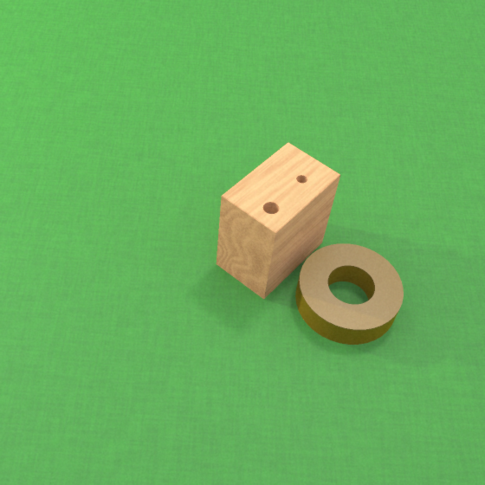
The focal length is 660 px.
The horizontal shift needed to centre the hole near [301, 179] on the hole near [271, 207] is 3.4 centimetres.
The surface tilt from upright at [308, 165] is 90 degrees.
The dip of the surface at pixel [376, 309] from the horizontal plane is 0 degrees.
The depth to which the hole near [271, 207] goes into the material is 0.9 centimetres.
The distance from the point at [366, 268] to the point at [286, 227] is 7.9 centimetres.
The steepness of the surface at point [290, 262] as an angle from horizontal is 90 degrees.
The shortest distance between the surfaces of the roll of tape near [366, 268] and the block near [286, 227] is 0.7 centimetres.
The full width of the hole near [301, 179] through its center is 0.7 centimetres.
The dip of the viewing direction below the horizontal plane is 51 degrees.
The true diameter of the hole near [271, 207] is 1.0 centimetres.
